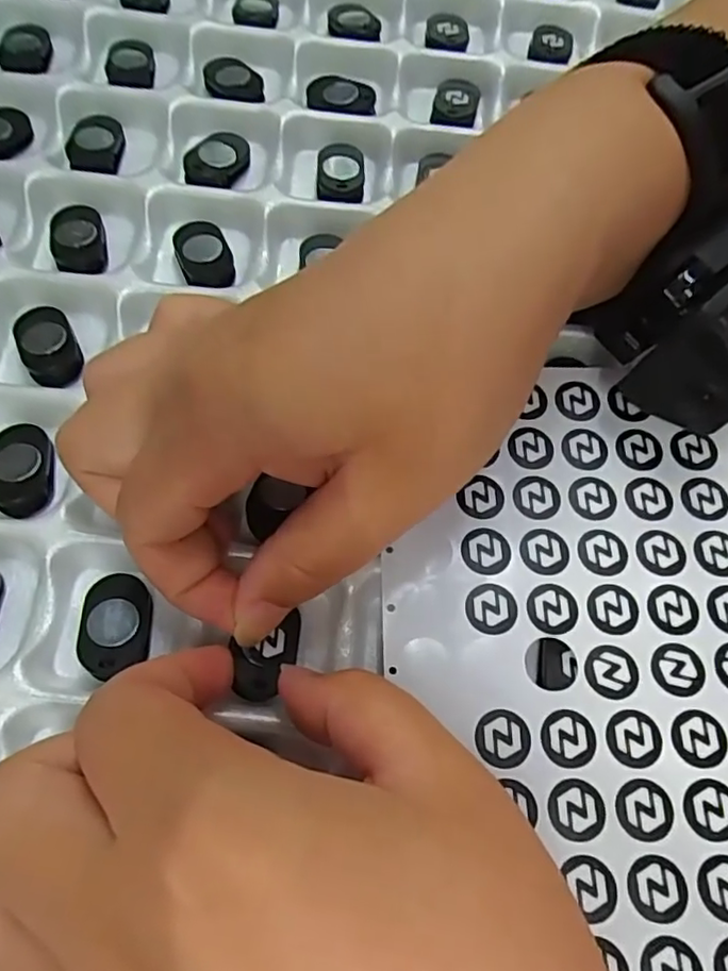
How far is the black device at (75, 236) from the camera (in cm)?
22.3
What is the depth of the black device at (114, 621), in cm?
17.2
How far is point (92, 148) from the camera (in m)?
0.23
